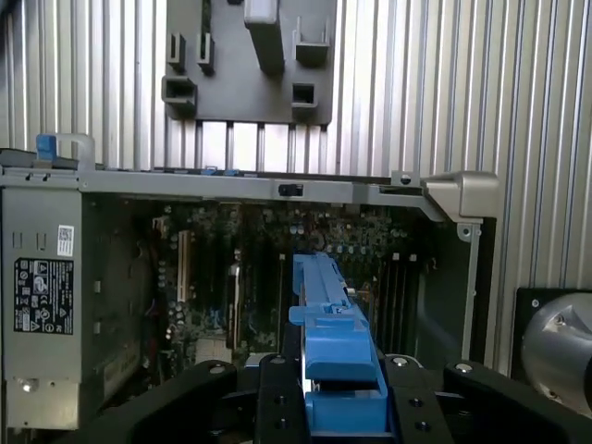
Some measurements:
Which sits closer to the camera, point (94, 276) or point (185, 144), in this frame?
point (94, 276)
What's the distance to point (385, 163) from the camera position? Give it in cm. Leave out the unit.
45.8
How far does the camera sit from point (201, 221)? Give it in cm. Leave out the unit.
44.6
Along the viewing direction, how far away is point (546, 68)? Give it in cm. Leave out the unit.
45.0
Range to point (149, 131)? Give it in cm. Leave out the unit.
45.7
